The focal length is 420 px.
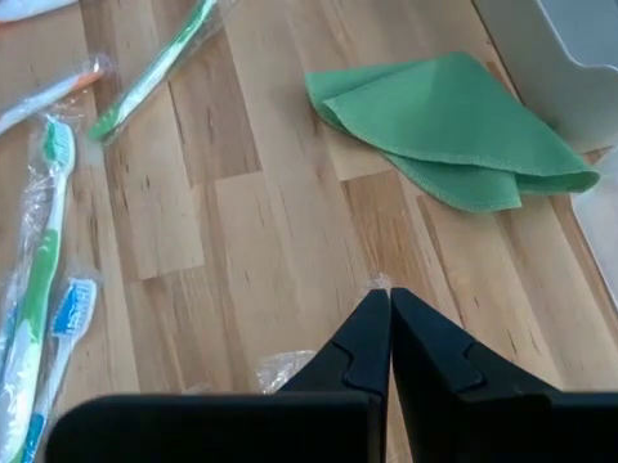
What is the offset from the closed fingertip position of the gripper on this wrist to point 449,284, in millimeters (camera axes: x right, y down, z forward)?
(63, 14, 136)

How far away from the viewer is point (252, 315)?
9.20 inches

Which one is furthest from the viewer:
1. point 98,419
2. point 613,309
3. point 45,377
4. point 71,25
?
point 71,25

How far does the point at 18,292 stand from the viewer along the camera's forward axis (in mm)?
220

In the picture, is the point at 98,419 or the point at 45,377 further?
the point at 45,377

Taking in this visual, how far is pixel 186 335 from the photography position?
0.752 ft

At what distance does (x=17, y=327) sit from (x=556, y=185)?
303mm

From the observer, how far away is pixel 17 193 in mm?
249

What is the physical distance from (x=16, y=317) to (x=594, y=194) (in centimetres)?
34.2

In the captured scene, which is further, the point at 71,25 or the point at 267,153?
the point at 71,25

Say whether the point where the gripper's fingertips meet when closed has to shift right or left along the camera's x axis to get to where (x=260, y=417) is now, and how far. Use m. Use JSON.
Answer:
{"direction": "left", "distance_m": 0.027}

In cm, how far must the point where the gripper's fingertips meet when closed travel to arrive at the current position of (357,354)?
4.2

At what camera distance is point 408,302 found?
0.299 feet

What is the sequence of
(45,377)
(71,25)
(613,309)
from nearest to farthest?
1. (45,377)
2. (613,309)
3. (71,25)

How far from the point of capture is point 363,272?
0.244m

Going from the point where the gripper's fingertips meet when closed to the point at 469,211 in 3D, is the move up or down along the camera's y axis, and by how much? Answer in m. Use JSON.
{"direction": "up", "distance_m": 0.031}

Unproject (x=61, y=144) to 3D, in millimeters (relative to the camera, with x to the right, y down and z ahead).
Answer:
(-140, -50, 252)

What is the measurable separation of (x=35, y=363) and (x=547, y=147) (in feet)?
0.979

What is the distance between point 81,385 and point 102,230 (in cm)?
8.2

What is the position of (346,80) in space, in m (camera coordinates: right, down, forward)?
(0.025, -0.099, 0.270)

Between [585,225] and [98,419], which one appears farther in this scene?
[585,225]

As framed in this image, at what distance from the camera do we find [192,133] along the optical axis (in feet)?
0.878

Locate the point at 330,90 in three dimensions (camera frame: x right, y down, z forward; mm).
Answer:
(14, -90, 266)

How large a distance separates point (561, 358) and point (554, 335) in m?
0.014

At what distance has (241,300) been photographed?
0.236 metres

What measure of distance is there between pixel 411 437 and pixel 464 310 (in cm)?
17.4

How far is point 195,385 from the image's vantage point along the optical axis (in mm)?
221
